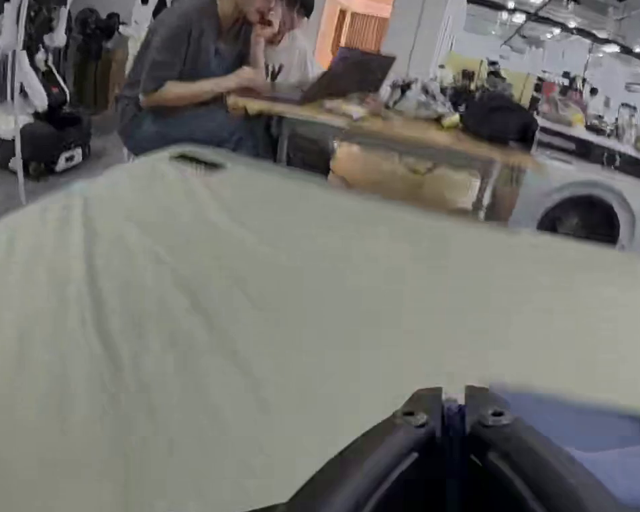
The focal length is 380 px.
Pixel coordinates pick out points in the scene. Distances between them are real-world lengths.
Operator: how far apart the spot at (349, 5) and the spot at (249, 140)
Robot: My estimate is 5390 mm.
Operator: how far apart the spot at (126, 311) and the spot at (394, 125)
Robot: My estimate is 904 mm.
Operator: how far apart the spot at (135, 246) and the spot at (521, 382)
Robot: My estimate is 597 mm.
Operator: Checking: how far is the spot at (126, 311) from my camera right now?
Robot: 462 mm from the camera.
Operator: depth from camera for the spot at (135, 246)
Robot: Roughly 592 mm.
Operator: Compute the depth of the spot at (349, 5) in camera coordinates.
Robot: 5227 mm or so.
